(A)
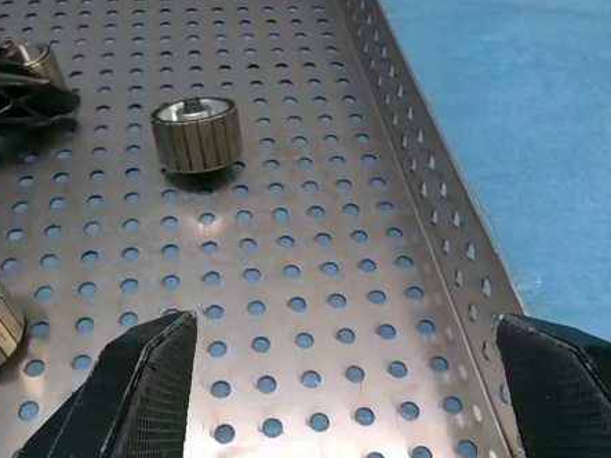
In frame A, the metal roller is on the left.
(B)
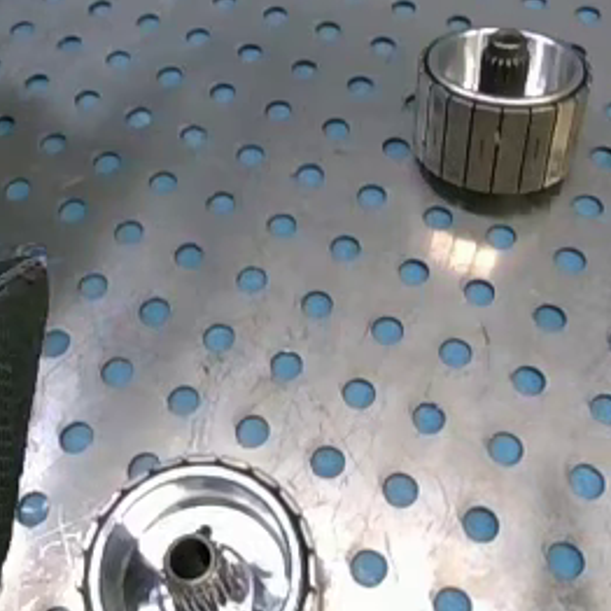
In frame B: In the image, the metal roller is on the right.
